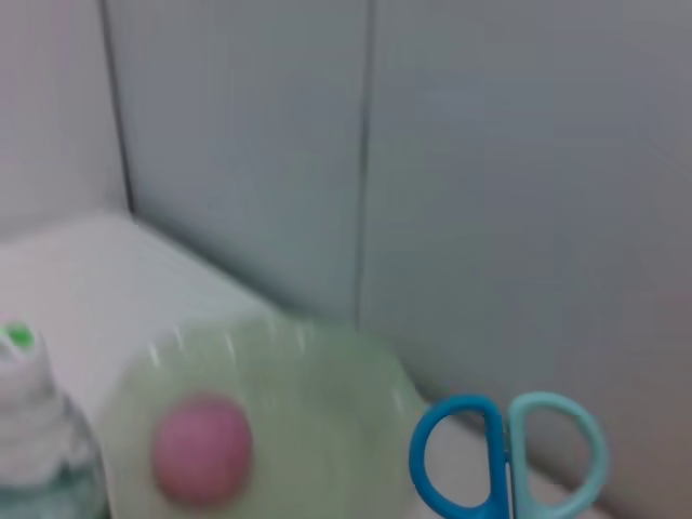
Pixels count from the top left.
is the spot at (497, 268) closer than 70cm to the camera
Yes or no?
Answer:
yes
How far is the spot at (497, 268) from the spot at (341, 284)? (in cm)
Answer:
approx 17.4cm
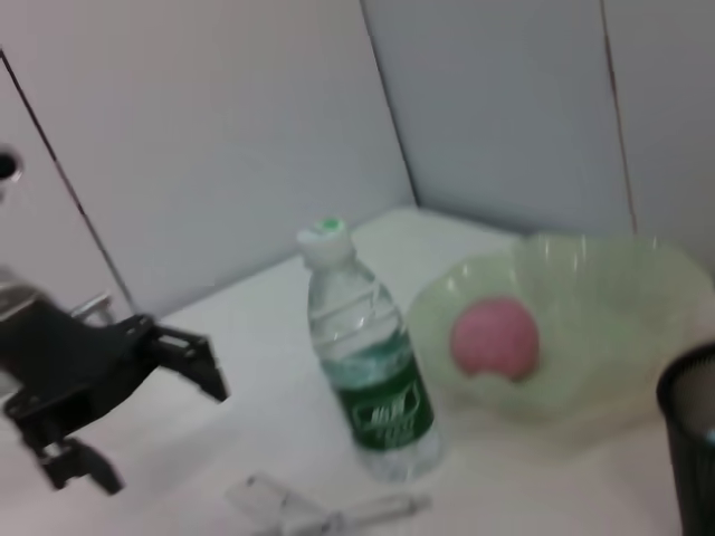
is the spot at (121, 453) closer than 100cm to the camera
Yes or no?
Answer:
yes
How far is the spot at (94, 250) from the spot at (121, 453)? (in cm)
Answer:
approx 30.1cm
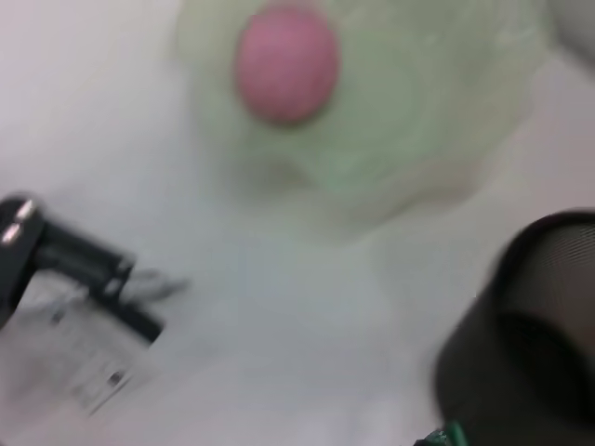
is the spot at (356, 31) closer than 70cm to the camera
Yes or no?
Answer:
yes
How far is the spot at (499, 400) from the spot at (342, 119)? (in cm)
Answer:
approx 21.1cm
